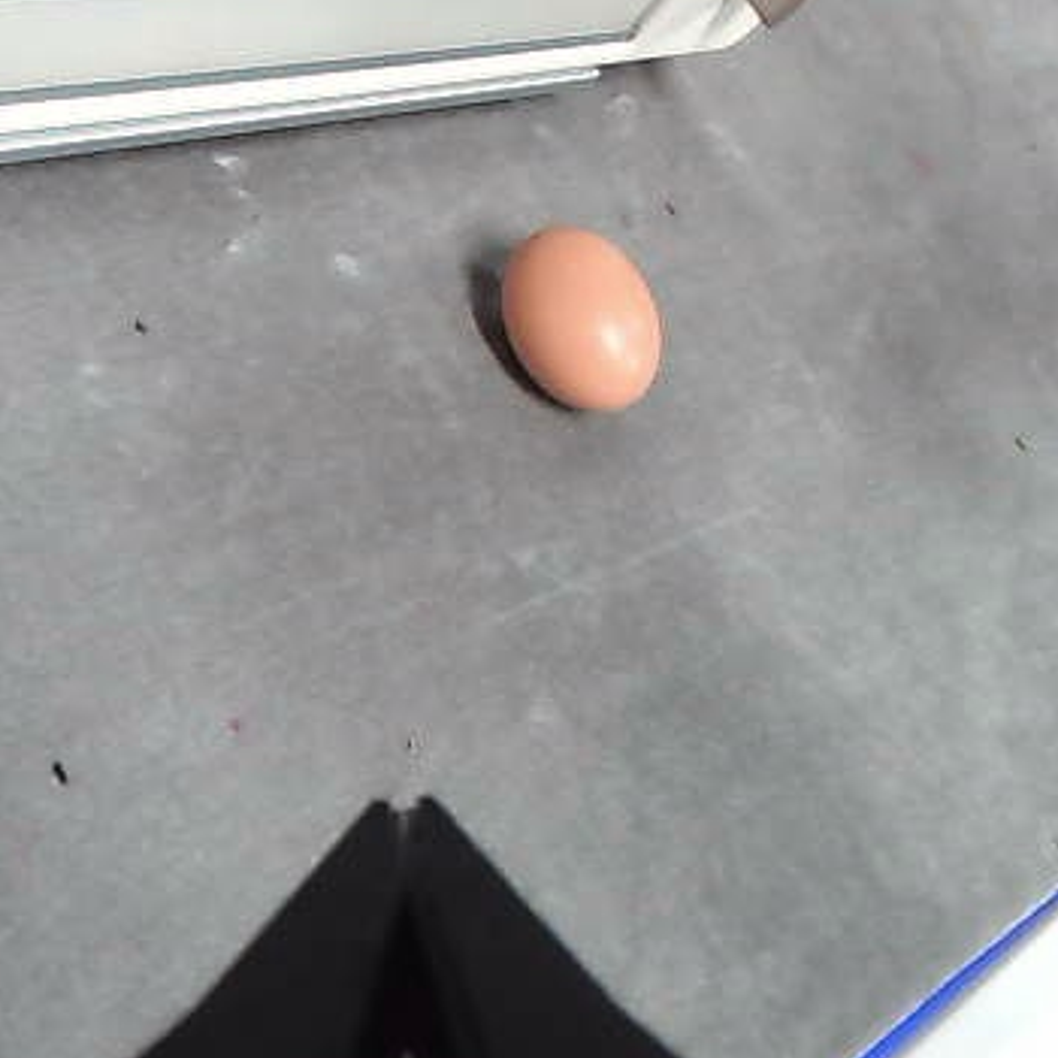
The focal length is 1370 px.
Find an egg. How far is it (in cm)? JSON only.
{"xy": [575, 300], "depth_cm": 39.8}
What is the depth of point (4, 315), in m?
0.34
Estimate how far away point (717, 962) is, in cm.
36.0
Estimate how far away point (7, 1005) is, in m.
0.28
